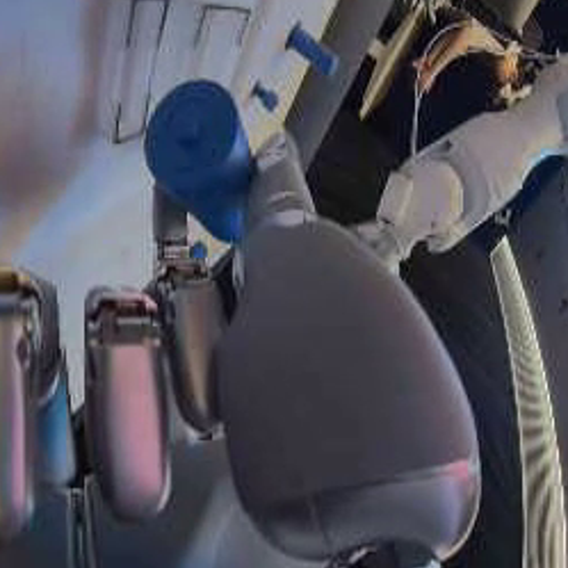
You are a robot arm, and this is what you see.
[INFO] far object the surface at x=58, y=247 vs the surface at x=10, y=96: surface at x=58, y=247
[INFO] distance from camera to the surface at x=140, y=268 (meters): 0.231
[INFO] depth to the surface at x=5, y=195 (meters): 0.085
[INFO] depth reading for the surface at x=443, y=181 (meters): 0.343
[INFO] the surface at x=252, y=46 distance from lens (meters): 0.179
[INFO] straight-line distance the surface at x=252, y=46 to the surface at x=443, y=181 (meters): 0.272
